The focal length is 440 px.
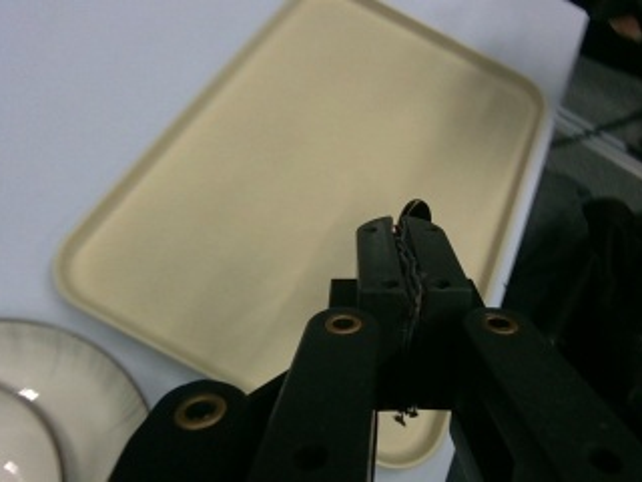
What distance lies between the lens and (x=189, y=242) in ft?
0.988

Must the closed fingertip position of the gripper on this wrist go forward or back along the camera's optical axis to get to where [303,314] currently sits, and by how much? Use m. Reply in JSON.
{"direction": "forward", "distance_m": 0.180}

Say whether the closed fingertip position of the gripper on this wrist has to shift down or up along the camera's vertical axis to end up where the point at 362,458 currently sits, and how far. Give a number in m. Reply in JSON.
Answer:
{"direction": "down", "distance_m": 0.018}

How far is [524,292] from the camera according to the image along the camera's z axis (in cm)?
38.5

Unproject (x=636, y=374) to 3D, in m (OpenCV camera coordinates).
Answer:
(0.206, 0.087, 0.267)

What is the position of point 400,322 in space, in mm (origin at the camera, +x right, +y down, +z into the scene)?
(15, 15, 82)

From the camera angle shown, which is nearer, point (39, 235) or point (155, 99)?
point (39, 235)

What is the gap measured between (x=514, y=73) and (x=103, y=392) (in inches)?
17.05

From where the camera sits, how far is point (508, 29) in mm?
462

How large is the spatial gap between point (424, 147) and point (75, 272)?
0.277 metres

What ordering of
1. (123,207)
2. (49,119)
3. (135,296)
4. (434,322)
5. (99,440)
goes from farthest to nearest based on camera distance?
(49,119), (123,207), (135,296), (99,440), (434,322)

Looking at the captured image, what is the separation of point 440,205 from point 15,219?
0.978ft

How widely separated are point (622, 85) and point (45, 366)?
5.713 ft

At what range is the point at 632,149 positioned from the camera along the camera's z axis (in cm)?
126.5

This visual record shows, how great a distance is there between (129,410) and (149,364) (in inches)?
1.30

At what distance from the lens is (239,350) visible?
27.5cm

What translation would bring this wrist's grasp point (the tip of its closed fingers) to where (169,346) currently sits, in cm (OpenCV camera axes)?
(-11.0, 5.7, 15.9)

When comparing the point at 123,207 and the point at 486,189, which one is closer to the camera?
the point at 123,207

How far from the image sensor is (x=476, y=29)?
0.452m

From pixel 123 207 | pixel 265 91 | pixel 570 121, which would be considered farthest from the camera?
pixel 570 121

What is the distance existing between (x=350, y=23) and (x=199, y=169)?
0.725ft

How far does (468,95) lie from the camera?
0.406m

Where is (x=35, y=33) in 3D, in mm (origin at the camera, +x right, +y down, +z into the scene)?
(-226, -165, 360)

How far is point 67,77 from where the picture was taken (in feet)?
1.136

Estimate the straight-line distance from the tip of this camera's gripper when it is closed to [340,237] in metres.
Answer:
0.209

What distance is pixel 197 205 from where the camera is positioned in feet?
1.030

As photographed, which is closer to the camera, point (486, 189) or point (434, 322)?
point (434, 322)
